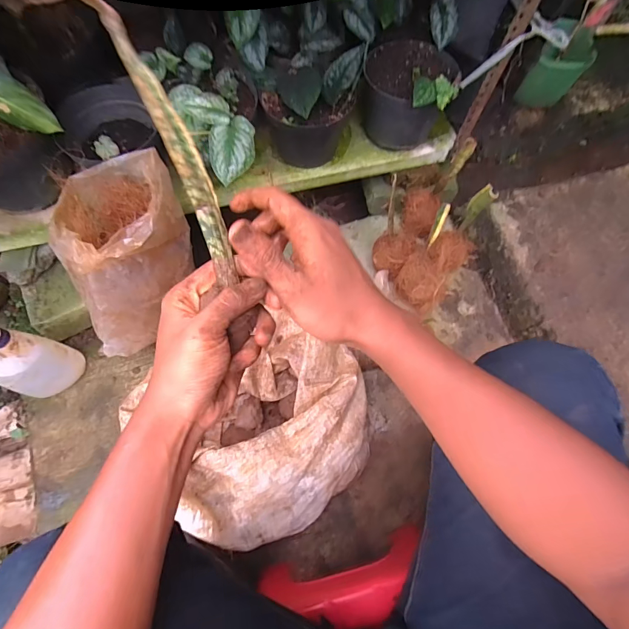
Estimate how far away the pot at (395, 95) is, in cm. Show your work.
Opposite edges: (411, 39), (411, 149)
Real size ~ 22.0 cm
Size in pixels = 149 - 39 = 110 px
Focal length ~ 380 px
Depth = focal length * real size / size in pixels = 380 * 22.0 / 110 = 76.0 cm
